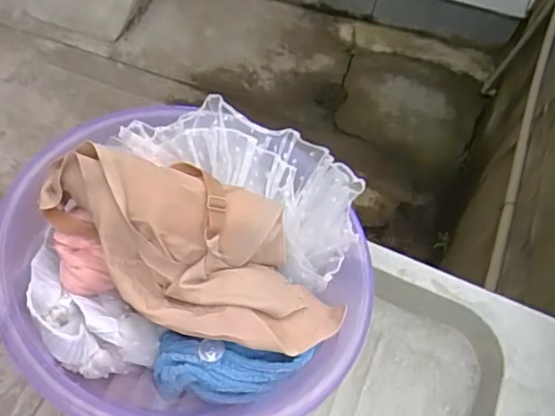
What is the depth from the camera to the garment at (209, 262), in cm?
46.1
